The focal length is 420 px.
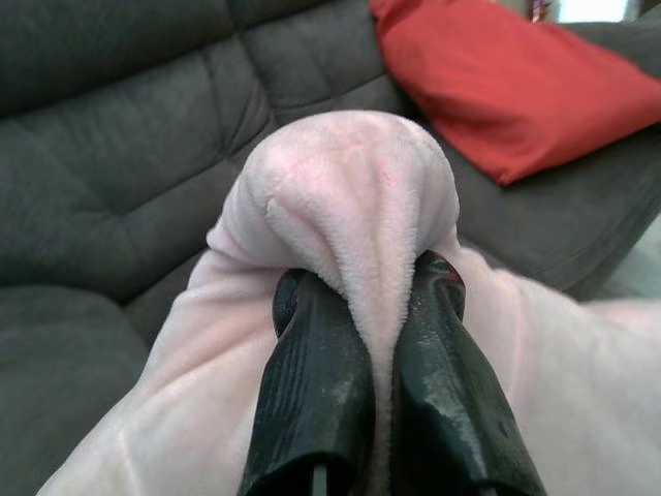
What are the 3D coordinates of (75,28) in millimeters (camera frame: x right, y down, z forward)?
(-379, -317, 618)

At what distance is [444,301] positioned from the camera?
0.222 ft

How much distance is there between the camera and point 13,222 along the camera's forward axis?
0.588m

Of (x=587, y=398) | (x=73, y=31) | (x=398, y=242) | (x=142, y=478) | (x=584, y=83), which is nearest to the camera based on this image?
(x=398, y=242)

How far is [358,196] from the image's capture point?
7.3 cm

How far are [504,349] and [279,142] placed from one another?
80 millimetres

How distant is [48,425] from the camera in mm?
384

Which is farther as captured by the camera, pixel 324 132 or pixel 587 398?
pixel 587 398

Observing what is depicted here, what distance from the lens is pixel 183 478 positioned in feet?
0.303

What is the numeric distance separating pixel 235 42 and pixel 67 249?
494 millimetres

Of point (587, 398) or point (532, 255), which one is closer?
point (587, 398)

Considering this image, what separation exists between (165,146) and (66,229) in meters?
0.209

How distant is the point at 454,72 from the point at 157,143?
587mm

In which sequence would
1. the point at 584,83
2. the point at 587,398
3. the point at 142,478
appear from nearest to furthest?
1. the point at 142,478
2. the point at 587,398
3. the point at 584,83

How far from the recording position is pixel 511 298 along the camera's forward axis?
0.402ft

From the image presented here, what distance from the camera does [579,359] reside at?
0.122m

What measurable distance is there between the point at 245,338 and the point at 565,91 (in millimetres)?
867

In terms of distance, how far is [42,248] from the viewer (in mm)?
608

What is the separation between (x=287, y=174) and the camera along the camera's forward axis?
0.077 m

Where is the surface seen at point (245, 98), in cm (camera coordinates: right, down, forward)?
(-17.2, -28.4, 82.0)

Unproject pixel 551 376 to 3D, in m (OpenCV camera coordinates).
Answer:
(0.060, 0.037, 0.115)

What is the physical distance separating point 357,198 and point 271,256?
34 millimetres

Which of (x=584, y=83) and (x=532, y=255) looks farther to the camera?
(x=584, y=83)
